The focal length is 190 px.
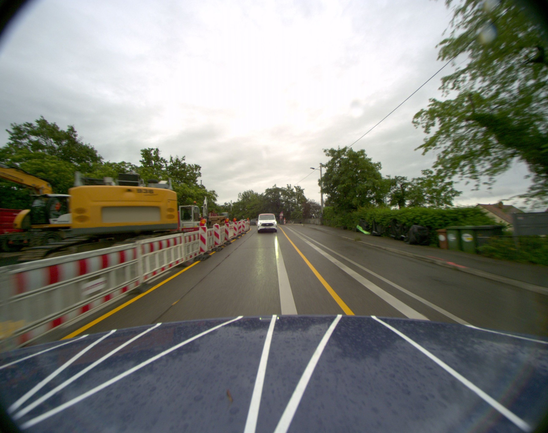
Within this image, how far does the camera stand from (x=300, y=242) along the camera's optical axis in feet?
40.4

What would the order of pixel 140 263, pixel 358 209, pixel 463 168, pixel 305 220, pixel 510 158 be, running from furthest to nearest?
pixel 305 220 → pixel 358 209 → pixel 463 168 → pixel 510 158 → pixel 140 263

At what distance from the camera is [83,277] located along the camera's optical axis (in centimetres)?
309

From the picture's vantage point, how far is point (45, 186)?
1127 cm

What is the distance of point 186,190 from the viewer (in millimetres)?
22946

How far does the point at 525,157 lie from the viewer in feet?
25.1

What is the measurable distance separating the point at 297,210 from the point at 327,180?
2643 cm

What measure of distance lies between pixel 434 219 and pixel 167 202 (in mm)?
11481

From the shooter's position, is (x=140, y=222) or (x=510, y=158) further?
(x=510, y=158)

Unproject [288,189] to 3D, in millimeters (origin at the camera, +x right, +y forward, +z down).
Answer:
(3646, 53063, -7920)

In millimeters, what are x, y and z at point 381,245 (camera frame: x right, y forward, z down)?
(5606, 10092, 1406)

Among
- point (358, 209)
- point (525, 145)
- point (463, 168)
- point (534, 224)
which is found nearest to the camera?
point (534, 224)

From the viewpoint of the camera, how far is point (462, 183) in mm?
10406

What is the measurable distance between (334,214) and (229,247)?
47.0ft

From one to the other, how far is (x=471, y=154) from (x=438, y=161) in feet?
6.37

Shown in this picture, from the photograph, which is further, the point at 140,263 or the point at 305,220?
the point at 305,220

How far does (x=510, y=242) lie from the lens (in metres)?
6.68

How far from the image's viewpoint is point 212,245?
9393 millimetres

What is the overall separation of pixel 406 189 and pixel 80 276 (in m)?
20.9

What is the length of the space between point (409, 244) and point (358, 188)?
983cm

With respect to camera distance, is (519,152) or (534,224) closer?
(534,224)

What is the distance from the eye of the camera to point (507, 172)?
7.90 meters

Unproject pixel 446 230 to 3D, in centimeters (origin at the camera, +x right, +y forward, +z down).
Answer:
(809, 909, 57)
